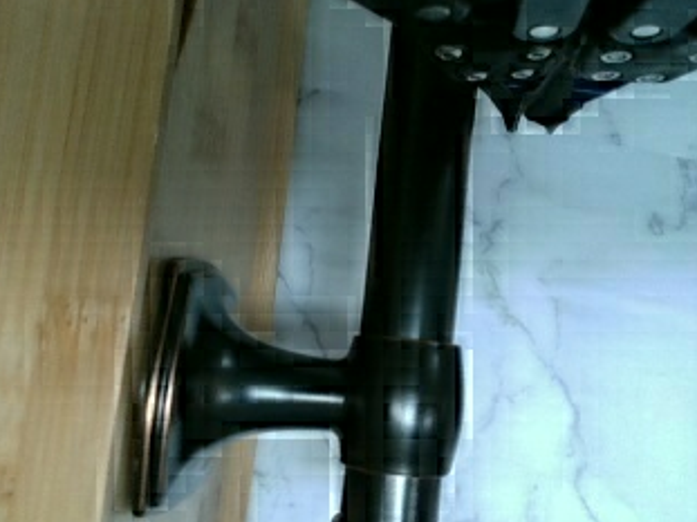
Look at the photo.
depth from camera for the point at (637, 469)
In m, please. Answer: Its depth is about 0.211 m.
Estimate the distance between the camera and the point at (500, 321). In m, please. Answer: The point at (500, 321) sits about 0.220 m away.
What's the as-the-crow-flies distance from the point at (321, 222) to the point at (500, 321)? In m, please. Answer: My estimate is 0.066 m.
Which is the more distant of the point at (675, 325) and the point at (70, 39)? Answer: The point at (675, 325) is farther.
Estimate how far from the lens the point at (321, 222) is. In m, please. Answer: About 0.227 m.
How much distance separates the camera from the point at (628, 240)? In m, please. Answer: 0.220 m.
